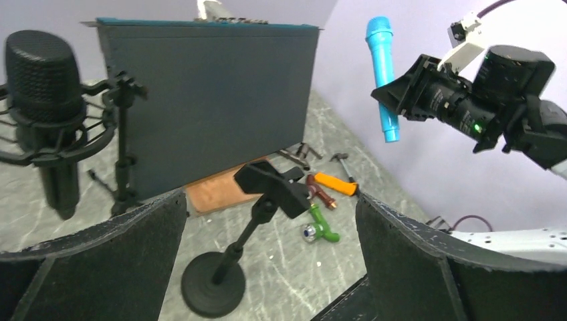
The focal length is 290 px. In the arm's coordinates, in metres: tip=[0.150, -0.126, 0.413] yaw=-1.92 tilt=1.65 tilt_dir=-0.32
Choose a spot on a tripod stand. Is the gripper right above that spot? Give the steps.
Tripod stand: at (213, 280)
Going straight down, the gripper lands: below the picture
Offset right in the picture ≈ 0.038 m
Offset up in the picture ≈ 0.101 m
Picture right, in the arm's axes = (cos(yaw), sin(yaw)) = (cos(-1.92), sin(-1.92)) = (-0.342, -0.940)
Picture up, in the arm's axes = (-sin(yaw), cos(yaw)) = (0.940, -0.342)
Move = offset right × picture right + offset up × picture up = 0.038 × (-0.342, -0.940) + 0.101 × (0.940, -0.342) = (0.082, -0.070) m
New position = tip + move = (0.150, -0.126) + (0.082, -0.070) = (0.232, -0.196) m
Length of the move = √(0.082² + (-0.070)²) = 0.108 m
Lined up (within 0.02 m)? 0.108 ≥ 0.02, so no
